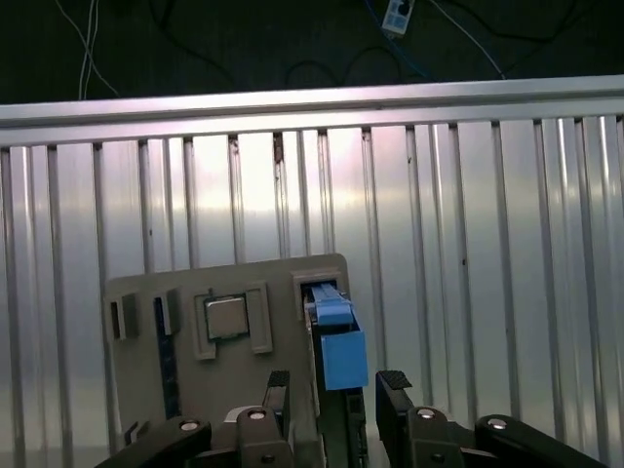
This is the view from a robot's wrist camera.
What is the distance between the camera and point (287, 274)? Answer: It's roughly 334 millimeters from the lens.
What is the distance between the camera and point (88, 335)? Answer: It's roughly 336 millimeters from the lens.
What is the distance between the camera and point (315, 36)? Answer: It's roughly 1188 millimeters from the lens.
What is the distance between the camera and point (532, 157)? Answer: It's roughly 353 millimeters from the lens.
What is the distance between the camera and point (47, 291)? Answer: It's roughly 336 millimeters from the lens.
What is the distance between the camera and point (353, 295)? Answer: It's roughly 344 millimeters from the lens.
